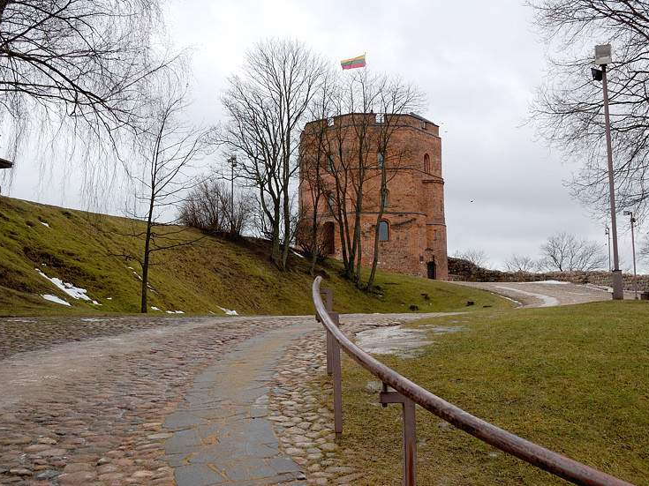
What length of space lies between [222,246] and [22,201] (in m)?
11.4

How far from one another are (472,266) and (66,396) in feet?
163

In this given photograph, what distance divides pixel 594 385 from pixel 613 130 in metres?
9.31

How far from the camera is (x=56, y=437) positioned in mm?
4520

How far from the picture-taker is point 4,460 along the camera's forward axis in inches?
154

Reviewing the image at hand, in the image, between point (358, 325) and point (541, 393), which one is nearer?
point (541, 393)

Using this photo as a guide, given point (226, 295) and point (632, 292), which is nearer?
point (226, 295)

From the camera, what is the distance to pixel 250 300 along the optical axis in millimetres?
28577

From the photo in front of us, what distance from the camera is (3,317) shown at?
13160mm

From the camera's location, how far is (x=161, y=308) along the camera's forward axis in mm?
21321

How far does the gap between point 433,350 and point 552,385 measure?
6.77ft

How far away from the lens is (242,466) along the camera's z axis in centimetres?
384

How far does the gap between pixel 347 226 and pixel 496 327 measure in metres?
27.0

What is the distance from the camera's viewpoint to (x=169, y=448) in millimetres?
4287

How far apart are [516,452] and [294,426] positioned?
3.18m

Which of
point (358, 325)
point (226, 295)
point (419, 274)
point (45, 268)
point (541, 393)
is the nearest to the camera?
point (541, 393)

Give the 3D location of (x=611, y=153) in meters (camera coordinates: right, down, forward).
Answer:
(6.97, -2.17, 13.55)

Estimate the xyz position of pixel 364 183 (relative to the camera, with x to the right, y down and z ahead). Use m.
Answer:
(3.34, -4.98, 46.75)

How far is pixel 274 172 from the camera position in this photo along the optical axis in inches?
1306

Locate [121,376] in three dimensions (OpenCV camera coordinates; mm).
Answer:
(-2597, 1704, 7079)

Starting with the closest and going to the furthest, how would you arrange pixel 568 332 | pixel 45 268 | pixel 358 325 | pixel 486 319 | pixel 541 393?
pixel 541 393 → pixel 568 332 → pixel 486 319 → pixel 358 325 → pixel 45 268

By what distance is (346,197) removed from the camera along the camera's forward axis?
44.7 metres
